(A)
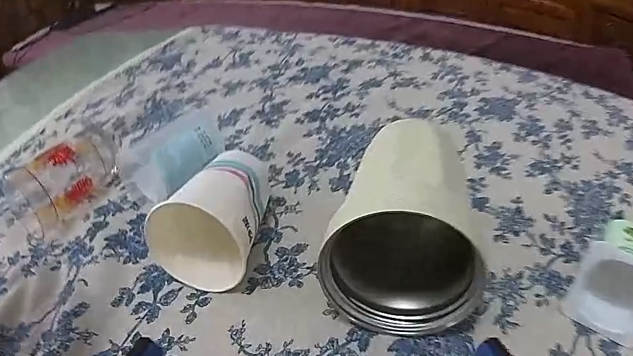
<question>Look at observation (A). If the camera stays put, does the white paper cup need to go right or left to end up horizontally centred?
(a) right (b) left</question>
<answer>a</answer>
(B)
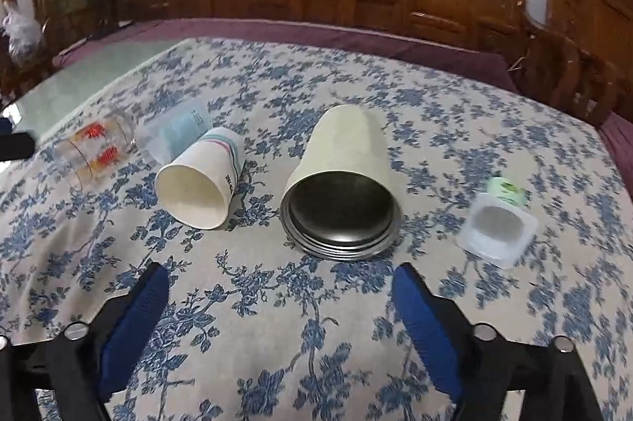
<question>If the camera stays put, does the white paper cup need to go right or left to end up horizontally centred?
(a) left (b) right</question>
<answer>b</answer>
